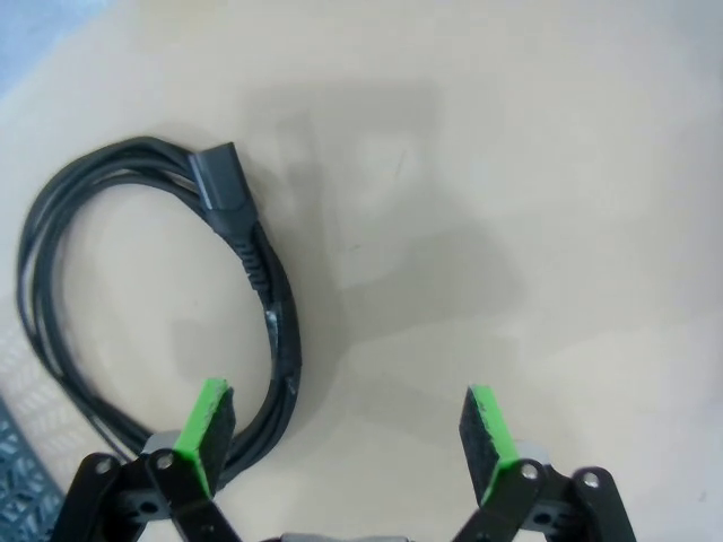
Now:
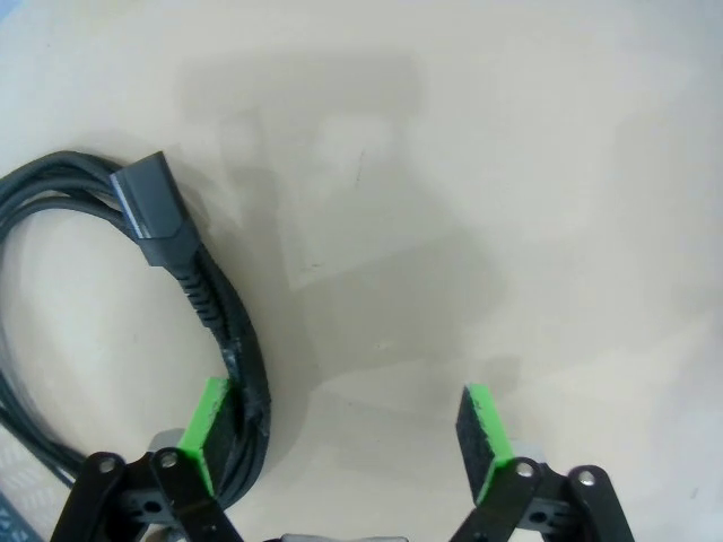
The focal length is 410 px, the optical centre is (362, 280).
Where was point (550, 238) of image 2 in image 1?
[554, 234]
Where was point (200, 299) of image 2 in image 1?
[252, 265]
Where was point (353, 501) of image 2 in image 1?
[368, 469]
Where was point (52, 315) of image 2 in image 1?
[114, 278]
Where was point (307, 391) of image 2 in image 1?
[337, 357]
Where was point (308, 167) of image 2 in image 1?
[350, 163]
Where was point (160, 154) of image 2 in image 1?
[231, 144]
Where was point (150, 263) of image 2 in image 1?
[214, 230]
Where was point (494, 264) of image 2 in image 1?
[503, 254]
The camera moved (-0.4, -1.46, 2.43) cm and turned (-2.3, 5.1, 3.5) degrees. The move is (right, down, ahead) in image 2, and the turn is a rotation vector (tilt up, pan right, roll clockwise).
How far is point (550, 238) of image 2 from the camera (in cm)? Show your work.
In image 1: (554, 234)
Lens distortion: too large to triangulate
Estimated depth ≈ 13.5 cm
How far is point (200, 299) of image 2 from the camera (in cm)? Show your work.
In image 1: (252, 265)
Lens distortion: too large to triangulate
Estimated depth ≈ 11.8 cm
